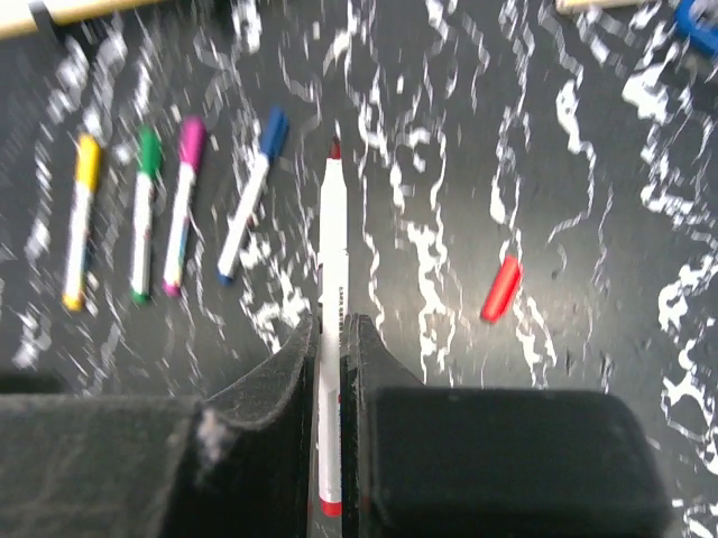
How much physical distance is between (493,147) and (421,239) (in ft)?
0.28

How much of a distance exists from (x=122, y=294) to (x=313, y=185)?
170 millimetres

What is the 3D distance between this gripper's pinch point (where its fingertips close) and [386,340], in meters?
0.15

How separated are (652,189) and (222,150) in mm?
314

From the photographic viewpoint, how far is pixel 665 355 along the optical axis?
10.55 inches

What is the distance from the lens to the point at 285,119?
34.4cm

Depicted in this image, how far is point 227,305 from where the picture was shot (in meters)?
0.32

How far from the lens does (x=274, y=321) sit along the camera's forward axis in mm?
315

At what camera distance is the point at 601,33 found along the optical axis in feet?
1.05

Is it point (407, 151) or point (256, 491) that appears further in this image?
point (407, 151)

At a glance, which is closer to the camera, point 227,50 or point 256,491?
point 256,491

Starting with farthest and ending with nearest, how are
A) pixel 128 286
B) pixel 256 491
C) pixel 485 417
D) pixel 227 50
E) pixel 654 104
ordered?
pixel 227 50 → pixel 128 286 → pixel 654 104 → pixel 256 491 → pixel 485 417

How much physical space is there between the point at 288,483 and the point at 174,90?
39.3cm

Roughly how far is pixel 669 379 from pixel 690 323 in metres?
0.04

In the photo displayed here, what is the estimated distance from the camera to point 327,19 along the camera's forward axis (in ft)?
1.20

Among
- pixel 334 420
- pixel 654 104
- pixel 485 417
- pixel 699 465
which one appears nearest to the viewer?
pixel 485 417

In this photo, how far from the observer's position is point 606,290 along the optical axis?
0.925 feet

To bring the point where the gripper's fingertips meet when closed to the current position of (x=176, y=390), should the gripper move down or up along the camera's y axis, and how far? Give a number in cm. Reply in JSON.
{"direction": "down", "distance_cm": 6.8}

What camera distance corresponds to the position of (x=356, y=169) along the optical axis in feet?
1.08

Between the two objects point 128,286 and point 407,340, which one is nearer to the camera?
point 407,340

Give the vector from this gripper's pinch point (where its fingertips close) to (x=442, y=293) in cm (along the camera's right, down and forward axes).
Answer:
(6.4, -0.3, 15.0)

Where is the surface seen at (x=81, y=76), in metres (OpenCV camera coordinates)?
(-0.253, -0.178, 0.396)

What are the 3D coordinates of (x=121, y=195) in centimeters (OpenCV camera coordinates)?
(-19.6, -6.4, 36.0)

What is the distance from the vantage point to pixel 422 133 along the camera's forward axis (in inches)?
12.89

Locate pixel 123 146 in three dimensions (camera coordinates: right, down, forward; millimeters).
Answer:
(-200, -108, 371)

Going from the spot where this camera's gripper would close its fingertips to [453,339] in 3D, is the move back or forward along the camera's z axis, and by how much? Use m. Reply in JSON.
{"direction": "forward", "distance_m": 0.142}

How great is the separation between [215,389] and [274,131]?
196 mm
